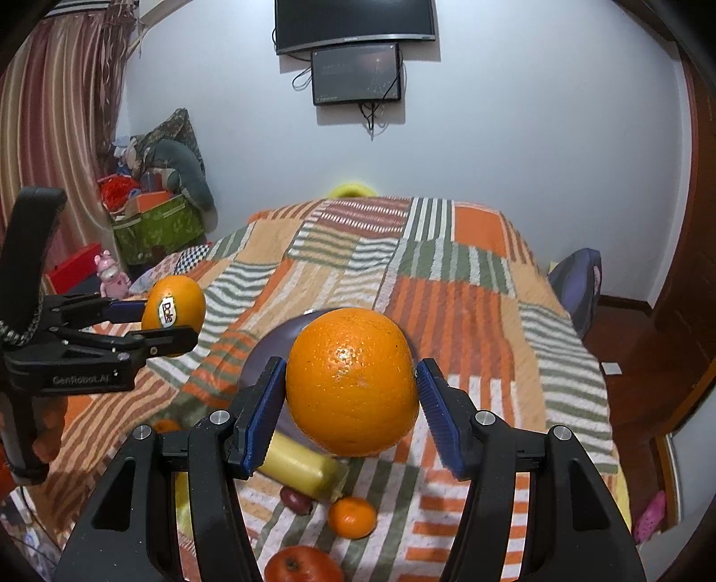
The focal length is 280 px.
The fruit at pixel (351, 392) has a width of 5 cm.
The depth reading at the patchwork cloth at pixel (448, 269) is 43 cm.
